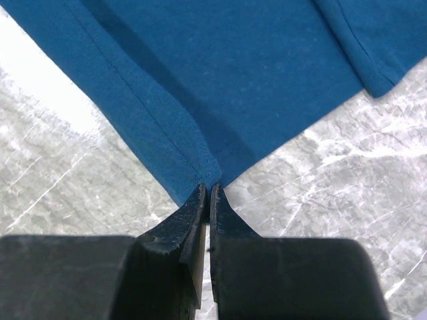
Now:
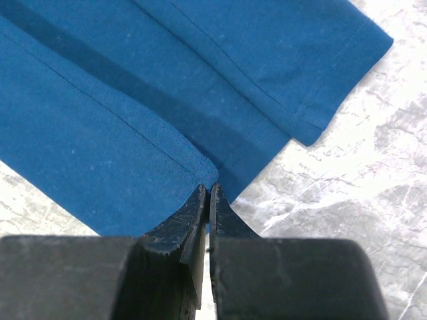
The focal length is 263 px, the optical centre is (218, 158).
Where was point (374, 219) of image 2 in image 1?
[411, 177]
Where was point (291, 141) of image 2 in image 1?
[363, 91]
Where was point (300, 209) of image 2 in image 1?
[355, 154]
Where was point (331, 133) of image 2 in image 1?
[395, 94]
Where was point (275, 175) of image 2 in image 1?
[342, 118]
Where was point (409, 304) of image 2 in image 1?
[421, 260]
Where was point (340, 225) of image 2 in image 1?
[384, 177]
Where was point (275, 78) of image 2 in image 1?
[367, 30]
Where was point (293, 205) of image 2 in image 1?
[350, 149]
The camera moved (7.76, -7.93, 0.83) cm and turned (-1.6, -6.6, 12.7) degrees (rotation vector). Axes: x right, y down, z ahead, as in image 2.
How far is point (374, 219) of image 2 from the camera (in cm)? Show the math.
Match in image 1: (411, 177)
Lens distortion: small
With the camera's turn undone = (411, 177) rotated by (1.6, 6.6, -12.7) degrees = (461, 120)
Disparity in y = 120 - 219 = -99 px
Pixels from centre = 120 - 158 = -38 px
Depth = (focal length · move down - pixels from centre · move ahead) / disparity = (263 · (-7.93) - (-38) · 0.83) / (-99) = (-2085.59 - (-31.54)) / (-99) = -2054.05 / (-99) = 20.7 cm
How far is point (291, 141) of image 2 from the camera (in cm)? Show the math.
Match in image 1: (363, 91)
Lens distortion: small
With the camera's turn undone = (363, 91) rotated by (1.6, 6.6, -12.7) degrees = (385, 42)
Disparity in y = 42 - 141 = -99 px
Pixels from centre = 42 - 158 = -116 px
Depth = (focal length · move down - pixels from centre · move ahead) / disparity = (263 · (-7.93) - (-116) · 0.83) / (-99) = (-2085.59 - (-96.28)) / (-99) = -1989.31 / (-99) = 20.1 cm
